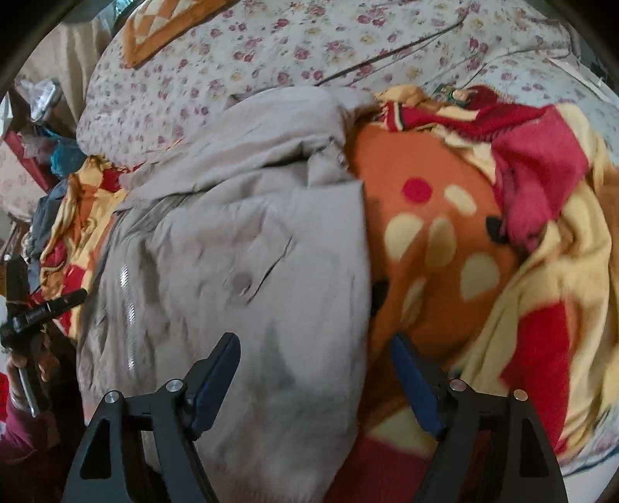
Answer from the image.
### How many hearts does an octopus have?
Three hearts

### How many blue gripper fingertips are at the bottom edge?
There are two blue gripper fingertips.

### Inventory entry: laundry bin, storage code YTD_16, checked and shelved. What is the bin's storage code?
YTD_16

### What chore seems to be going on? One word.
Folding

### Estimate the distance between the camera and the blanket at (x=464, y=248). In centimetres, please.
roughly 14.3 centimetres

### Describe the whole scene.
A grey garment with a zipper lies spread out on a bright orange, red and yellow patterned blanket. Behind it is a surface covered in pale floral fabric, and a dark gripper with blue tips reaches in from the bottom. Part of another dark device and a hand are visible at the left edge.

